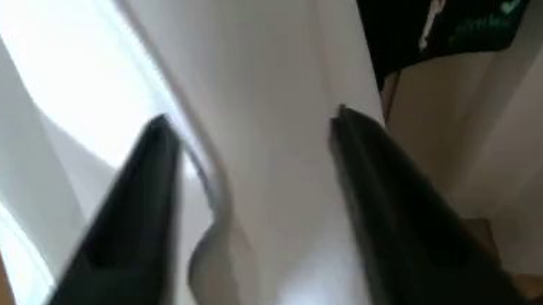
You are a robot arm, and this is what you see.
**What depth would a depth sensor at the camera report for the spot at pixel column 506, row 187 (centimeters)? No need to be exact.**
Somewhere near 104 centimeters.

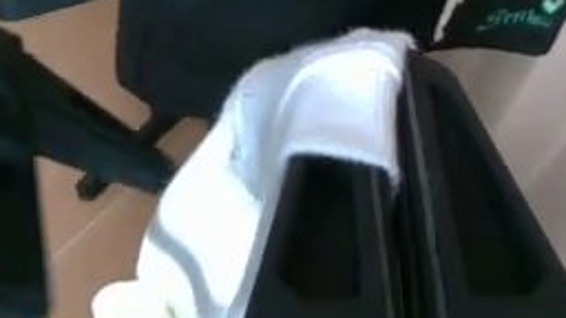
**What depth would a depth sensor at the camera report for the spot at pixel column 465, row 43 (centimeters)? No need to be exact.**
Somewhere near 78 centimeters.

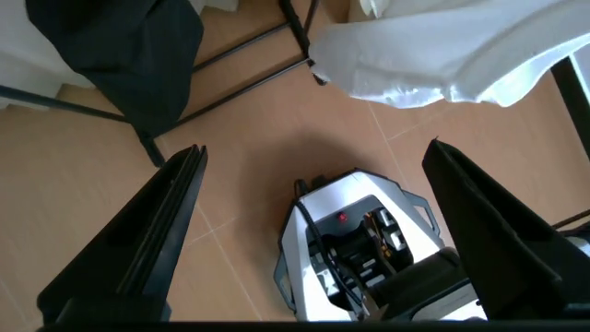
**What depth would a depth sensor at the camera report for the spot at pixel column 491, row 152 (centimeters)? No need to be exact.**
Somewhere near 135 centimeters.

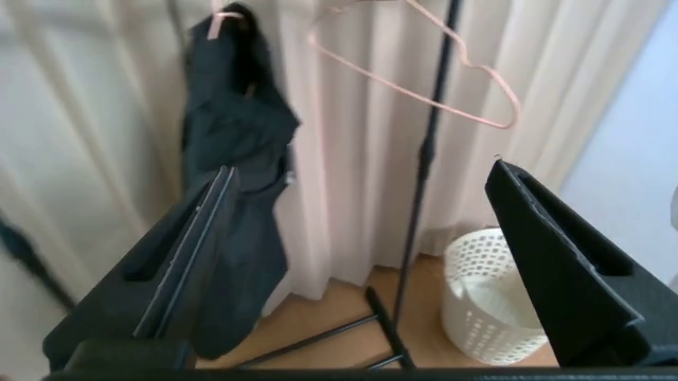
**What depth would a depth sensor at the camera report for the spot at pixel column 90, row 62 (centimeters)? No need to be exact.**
Somewhere near 62 centimeters.

